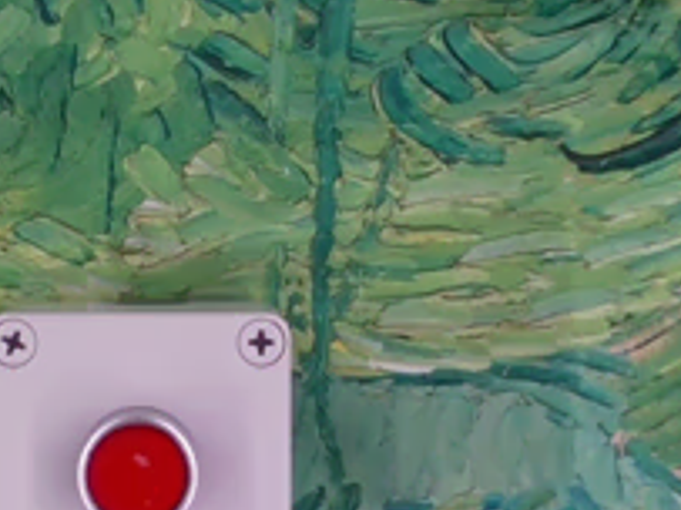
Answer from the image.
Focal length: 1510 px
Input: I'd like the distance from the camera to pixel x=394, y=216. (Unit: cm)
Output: 44.6
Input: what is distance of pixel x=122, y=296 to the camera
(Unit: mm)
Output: 438
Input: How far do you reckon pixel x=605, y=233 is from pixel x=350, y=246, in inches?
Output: 2.9
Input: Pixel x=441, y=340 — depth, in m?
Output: 0.448
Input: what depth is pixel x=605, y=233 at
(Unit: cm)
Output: 45.2
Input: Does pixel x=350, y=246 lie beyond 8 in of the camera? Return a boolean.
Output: true
